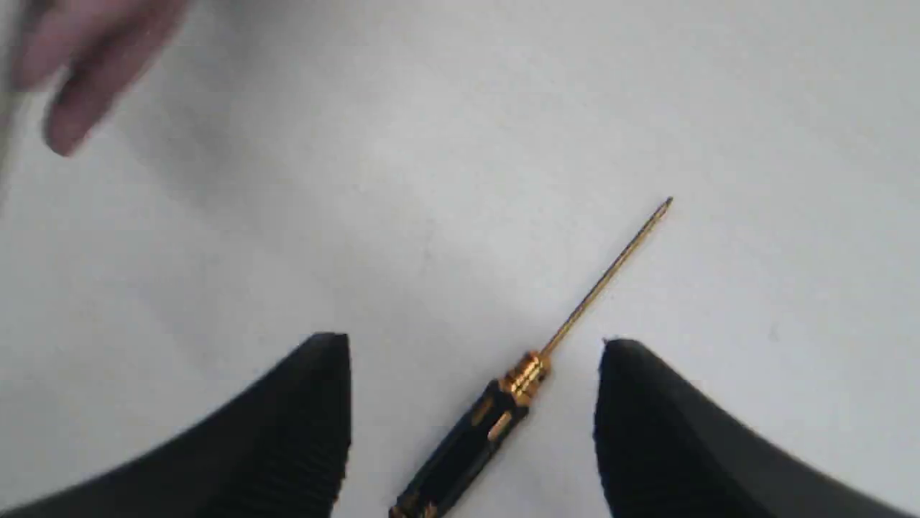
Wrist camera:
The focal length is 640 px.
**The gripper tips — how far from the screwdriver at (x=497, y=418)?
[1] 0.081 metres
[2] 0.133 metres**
[2] 0.133 metres

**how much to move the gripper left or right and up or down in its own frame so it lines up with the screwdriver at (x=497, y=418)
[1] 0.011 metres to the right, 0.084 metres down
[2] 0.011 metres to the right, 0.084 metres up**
[1] 0.011 metres to the right, 0.084 metres down

